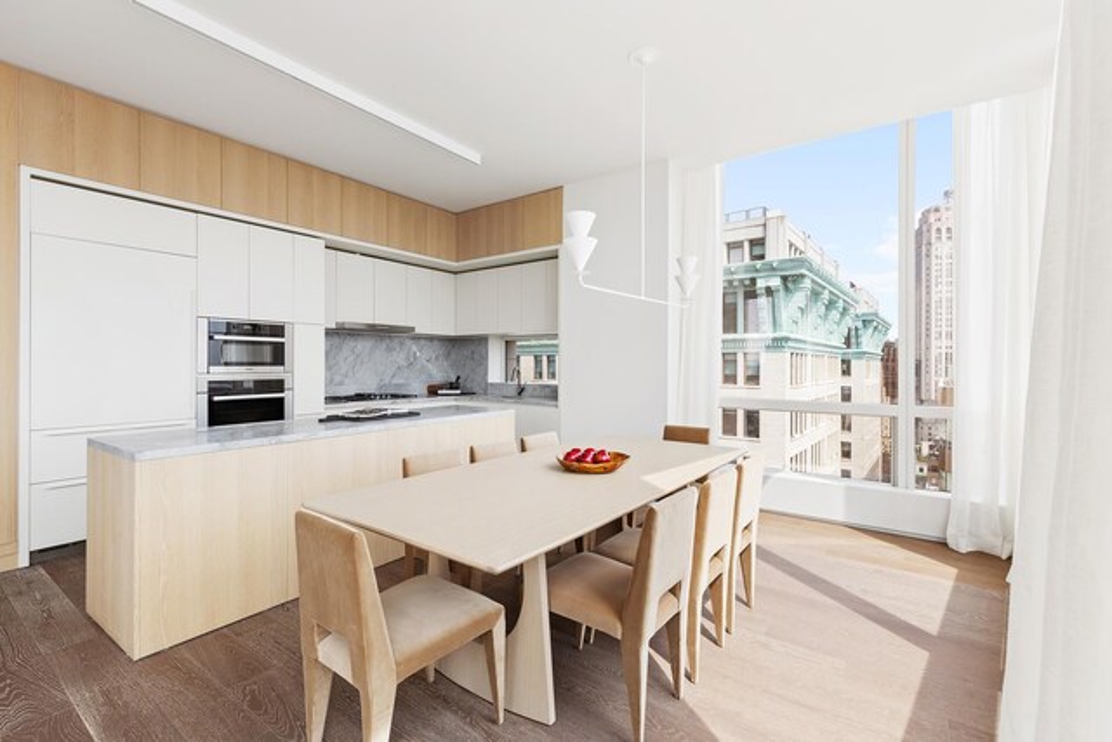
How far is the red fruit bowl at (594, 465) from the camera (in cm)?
235.0
